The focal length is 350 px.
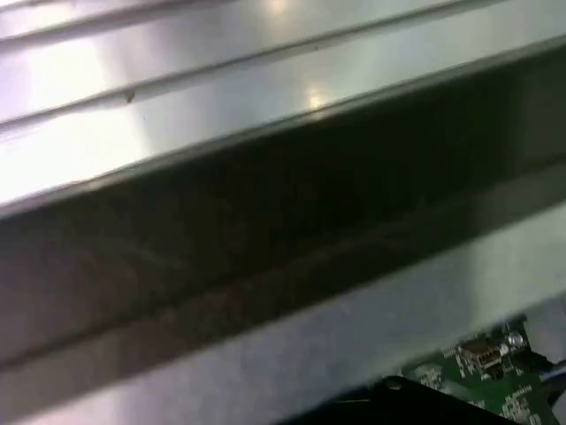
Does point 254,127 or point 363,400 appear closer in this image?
point 363,400

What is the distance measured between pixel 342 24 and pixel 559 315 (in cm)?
22.8

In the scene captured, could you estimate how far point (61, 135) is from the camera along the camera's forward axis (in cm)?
18.4

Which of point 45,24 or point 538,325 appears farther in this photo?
point 538,325

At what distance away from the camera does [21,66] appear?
17.9 centimetres

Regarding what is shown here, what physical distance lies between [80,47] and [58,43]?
1.0cm

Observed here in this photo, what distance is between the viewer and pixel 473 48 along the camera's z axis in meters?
0.218

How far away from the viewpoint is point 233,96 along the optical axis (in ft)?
0.654

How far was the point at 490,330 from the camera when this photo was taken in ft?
0.649

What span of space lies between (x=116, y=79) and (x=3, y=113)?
2.30 inches

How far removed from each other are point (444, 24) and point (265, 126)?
130 mm

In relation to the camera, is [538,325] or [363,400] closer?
[363,400]

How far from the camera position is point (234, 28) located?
0.652 ft

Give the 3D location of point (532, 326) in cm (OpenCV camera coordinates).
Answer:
(14.6, 6.4, 20.2)

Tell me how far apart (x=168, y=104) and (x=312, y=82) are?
8.4 centimetres

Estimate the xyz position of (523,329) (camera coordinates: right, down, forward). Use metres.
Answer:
(0.139, 0.065, 0.200)

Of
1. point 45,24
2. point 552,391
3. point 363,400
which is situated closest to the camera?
point 363,400

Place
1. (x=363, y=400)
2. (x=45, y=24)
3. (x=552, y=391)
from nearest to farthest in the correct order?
1. (x=363, y=400)
2. (x=45, y=24)
3. (x=552, y=391)

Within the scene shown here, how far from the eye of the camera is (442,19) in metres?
0.215

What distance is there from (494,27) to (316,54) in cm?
11.9

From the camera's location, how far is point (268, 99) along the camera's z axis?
0.662ft

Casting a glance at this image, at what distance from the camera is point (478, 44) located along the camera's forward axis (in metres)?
0.218

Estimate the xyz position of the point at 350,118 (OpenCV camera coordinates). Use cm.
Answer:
(3.9, -5.7, 20.3)
